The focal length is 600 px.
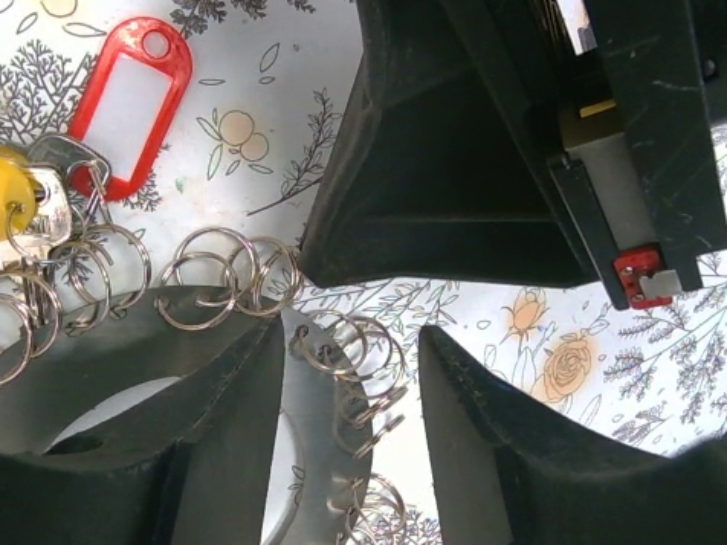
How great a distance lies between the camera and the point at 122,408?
6.74 inches

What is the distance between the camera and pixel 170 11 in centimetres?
15.3

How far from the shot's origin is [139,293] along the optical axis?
6.60 inches

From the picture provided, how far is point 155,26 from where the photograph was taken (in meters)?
0.152

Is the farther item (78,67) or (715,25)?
(78,67)

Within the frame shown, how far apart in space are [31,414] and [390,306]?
0.113 metres

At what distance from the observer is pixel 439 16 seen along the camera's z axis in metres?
0.090

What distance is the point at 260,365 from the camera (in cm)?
11.4

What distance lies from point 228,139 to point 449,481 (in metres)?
0.113

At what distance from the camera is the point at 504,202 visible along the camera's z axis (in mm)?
121

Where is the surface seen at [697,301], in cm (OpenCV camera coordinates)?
(15.9, 1.4, 28.7)

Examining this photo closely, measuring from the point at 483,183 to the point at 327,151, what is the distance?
71mm

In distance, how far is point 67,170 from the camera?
15.1 cm

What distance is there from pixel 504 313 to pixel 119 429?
0.575ft

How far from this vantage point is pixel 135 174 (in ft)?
0.517

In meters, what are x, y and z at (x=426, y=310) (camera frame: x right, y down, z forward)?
(0.023, 0.014, 0.215)

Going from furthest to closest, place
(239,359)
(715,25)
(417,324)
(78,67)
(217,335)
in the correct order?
(417,324), (217,335), (78,67), (239,359), (715,25)

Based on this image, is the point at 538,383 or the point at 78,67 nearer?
the point at 78,67

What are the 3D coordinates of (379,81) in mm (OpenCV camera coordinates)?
(3, -31, 98)

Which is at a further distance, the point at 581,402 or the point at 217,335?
the point at 581,402

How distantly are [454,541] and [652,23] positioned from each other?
7.8 centimetres

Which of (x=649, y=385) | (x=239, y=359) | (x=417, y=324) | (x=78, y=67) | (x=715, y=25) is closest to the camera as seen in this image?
(x=715, y=25)

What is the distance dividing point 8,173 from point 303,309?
0.091 m
